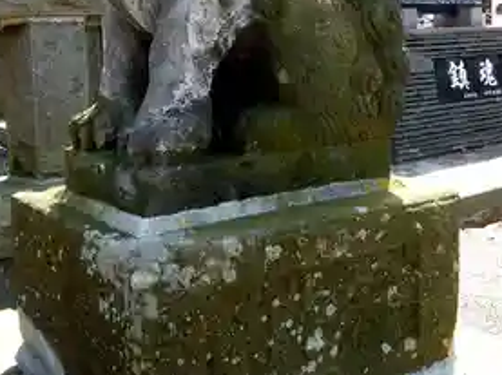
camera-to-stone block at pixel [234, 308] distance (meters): 1.6
